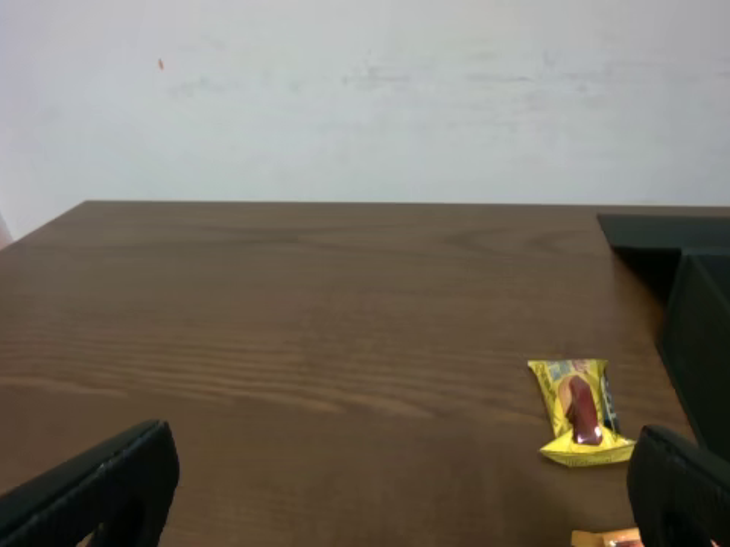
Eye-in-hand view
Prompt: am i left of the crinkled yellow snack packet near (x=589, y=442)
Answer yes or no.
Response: yes

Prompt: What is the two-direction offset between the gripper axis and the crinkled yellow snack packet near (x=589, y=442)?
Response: 10.5 centimetres right, 13.1 centimetres down

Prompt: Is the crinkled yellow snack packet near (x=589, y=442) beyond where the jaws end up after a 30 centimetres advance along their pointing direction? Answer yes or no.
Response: no

